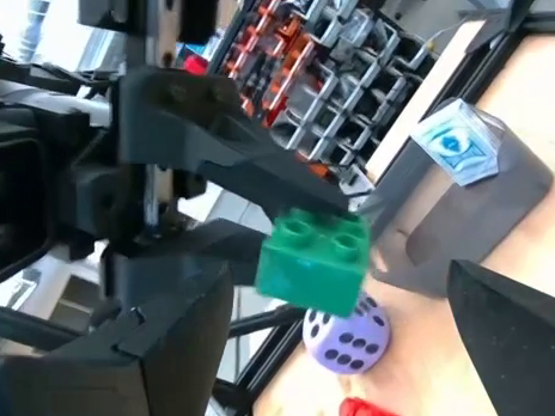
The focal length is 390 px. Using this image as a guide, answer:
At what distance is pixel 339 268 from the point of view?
0.373 feet

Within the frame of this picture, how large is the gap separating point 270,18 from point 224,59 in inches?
12.69

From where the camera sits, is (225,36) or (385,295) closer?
(385,295)

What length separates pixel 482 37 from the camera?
1.724ft

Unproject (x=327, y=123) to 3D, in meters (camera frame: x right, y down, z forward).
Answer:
(0.279, -0.469, 2.139)

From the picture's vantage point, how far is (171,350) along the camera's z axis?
0.226 feet

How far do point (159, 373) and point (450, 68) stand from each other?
0.663 meters

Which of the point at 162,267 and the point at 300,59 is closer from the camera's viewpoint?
the point at 162,267

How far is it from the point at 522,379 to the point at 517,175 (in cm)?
32.4

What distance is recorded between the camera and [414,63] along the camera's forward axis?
1985 mm

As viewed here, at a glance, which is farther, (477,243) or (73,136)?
(477,243)

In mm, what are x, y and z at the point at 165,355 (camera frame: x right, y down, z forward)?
(-19, 25, 67)

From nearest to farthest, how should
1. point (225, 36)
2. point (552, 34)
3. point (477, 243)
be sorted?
1. point (477, 243)
2. point (552, 34)
3. point (225, 36)

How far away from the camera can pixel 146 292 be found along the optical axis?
0.155 meters

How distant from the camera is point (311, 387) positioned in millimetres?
555

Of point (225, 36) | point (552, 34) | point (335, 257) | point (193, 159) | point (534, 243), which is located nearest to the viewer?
point (335, 257)

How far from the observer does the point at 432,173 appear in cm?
52.2

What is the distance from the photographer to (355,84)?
2030 millimetres

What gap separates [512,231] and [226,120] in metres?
0.331

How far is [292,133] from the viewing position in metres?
2.209

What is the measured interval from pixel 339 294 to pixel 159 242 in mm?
85

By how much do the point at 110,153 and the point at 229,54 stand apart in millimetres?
2058

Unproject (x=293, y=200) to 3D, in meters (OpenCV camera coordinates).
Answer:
(0.006, -0.003, 0.131)
